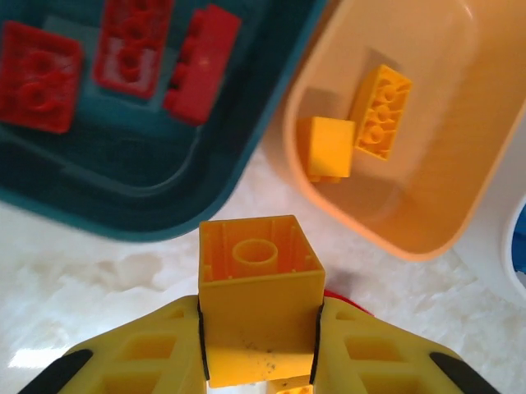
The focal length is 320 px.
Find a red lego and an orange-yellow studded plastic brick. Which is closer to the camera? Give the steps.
Red lego: pixel (41, 66), depth ≈ 16.1 cm
Orange-yellow studded plastic brick: pixel (380, 100), depth ≈ 23.9 cm
Comparison: 16.1 < 23.9
Closer: red lego
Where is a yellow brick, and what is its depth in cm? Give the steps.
Pixel: (324, 137)
Endpoints: (323, 179), (325, 118)
Size in pixels = √((325 - 323)² + (179 - 118)²) = 61 px
True size ≈ 4.1 cm
Depth = focal length × true size / size in pixels = 320 × 4.1 / 61 = 21.5 cm
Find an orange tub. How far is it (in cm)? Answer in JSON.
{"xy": [412, 203], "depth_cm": 26.8}
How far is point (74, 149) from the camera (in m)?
0.190
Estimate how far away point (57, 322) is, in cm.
20.1
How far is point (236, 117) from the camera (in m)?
0.192
